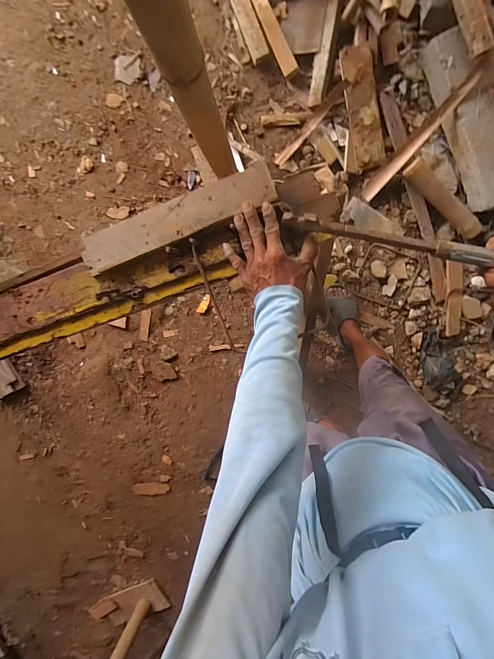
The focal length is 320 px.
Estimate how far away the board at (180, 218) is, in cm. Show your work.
Endpoints: (82, 259), (271, 177)
Physical size ≈ 32.7 cm
Size in the image = √((271 − 82)² + (259 − 177)²) = 206 px
Distance = focal length × physical size ÷ size in the image = 320 × 32.7 ÷ 206 = 50.8 cm
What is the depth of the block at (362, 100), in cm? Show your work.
Endpoints: (359, 44), (366, 171)
Physical size ≈ 45.2 cm
Size in the image = √((366 − 359)² + (171 − 44)²) = 127 px
Distance = focal length × physical size ÷ size in the image = 320 × 45.2 ÷ 127 = 113.9 cm
